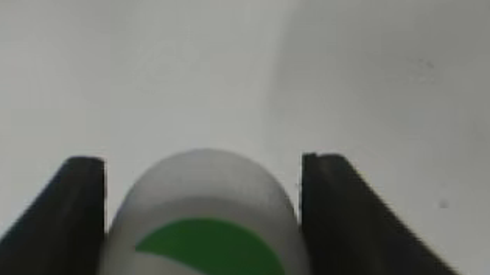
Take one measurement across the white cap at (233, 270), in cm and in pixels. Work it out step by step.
True size ≈ 2.8 cm
Endpoints: (98, 270), (310, 270)
Apparent size = 310 - 98 = 212 px
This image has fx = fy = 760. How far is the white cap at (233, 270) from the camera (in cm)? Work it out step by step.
Distance from the camera = focal length * true size / apparent size = 760 * 2.8 / 212 = 10.0 cm
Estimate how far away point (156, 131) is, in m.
0.18
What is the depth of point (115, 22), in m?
0.18
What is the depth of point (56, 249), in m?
0.09
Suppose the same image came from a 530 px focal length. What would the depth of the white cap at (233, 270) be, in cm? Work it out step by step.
Distance from the camera = focal length * true size / apparent size = 530 * 2.8 / 212 = 7.0 cm
